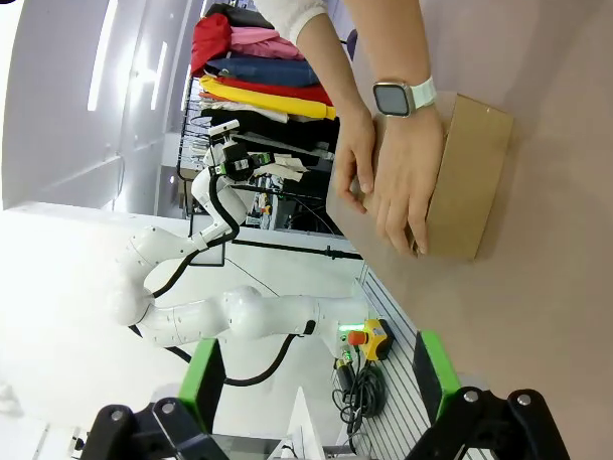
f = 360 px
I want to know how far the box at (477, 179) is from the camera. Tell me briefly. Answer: Close to 1.2 ft.
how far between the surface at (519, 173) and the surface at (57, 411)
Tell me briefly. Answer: Close to 9.9 ft.
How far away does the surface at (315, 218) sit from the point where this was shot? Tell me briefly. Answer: Roughly 11.9 ft from the viewpoint.
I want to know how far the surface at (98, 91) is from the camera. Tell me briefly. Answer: Somewhere near 10.0 ft.
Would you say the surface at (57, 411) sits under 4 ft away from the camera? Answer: No.
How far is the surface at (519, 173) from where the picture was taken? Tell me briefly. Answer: Looks like 1.1 ft.
